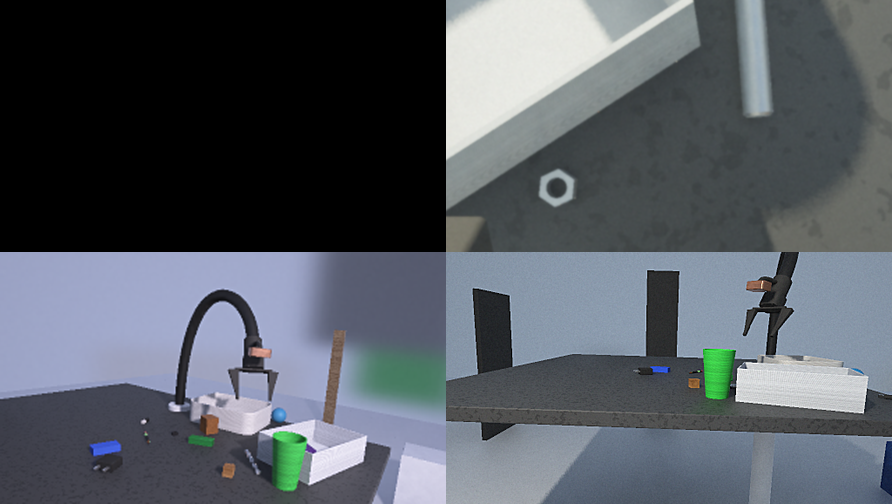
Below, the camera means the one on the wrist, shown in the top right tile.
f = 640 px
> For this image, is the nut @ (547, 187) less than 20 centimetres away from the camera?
No
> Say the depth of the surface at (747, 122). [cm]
About 26.3 centimetres
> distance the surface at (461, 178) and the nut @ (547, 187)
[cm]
About 3.8 centimetres
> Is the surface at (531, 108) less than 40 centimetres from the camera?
Yes
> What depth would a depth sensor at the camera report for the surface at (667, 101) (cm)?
About 26.6 centimetres
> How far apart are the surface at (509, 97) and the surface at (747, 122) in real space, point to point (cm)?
About 9.7 centimetres
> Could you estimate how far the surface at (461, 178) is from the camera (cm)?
About 23.2 centimetres
